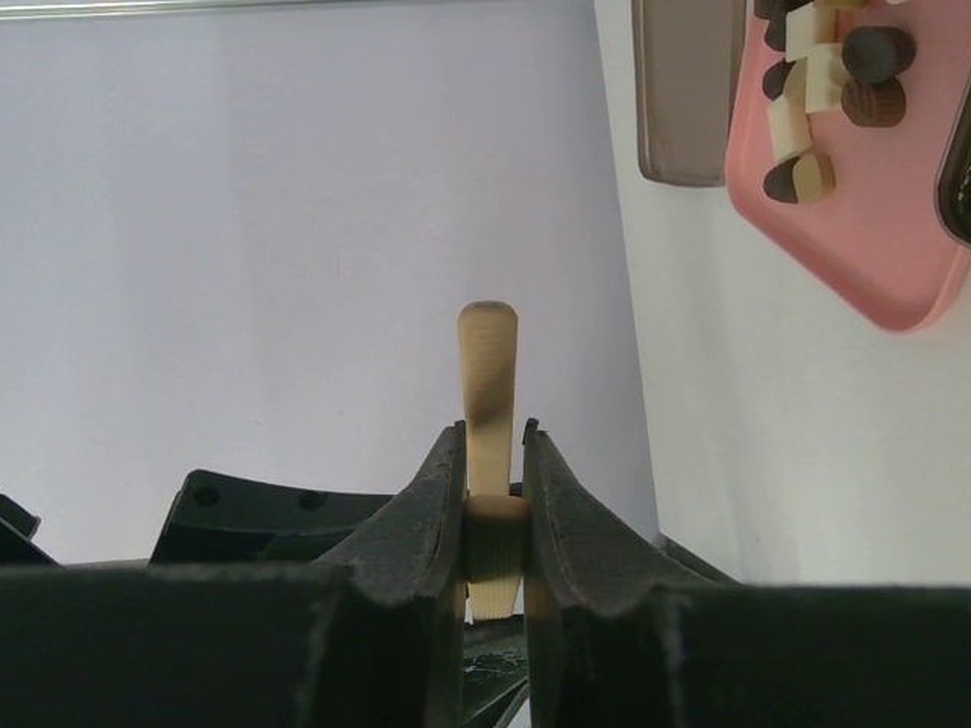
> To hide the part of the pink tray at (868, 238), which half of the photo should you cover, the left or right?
right
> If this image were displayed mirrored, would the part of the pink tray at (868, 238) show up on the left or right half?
left
